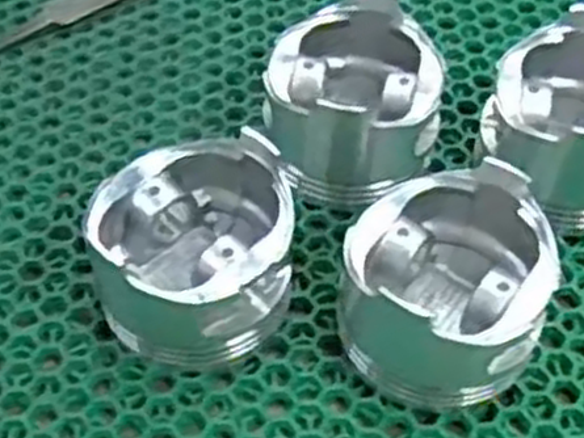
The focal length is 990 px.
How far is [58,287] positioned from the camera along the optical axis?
383mm

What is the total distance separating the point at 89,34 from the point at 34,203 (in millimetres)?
105

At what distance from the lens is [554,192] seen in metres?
0.404

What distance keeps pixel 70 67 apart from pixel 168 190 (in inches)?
5.24

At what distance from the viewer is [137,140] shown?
43.7 cm

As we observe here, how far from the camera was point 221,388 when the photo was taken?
1.169ft

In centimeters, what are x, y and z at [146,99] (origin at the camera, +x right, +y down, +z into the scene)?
(-6.6, -5.4, 45.2)

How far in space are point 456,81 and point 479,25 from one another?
45mm

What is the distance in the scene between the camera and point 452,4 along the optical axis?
1.643 feet

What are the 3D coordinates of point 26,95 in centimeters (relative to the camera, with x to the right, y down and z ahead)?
(-12.1, -5.7, 45.6)

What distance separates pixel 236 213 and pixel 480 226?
0.093 m

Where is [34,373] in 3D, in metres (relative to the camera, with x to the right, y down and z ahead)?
(-0.094, 0.056, 0.360)

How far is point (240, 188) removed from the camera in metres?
0.383

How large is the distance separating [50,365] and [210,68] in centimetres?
16.7

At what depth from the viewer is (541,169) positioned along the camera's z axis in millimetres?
400

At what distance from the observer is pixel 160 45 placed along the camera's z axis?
18.63 inches

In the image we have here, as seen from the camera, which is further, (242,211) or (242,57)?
(242,57)

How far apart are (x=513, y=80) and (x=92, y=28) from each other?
205 mm

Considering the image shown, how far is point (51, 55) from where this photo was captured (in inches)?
18.52
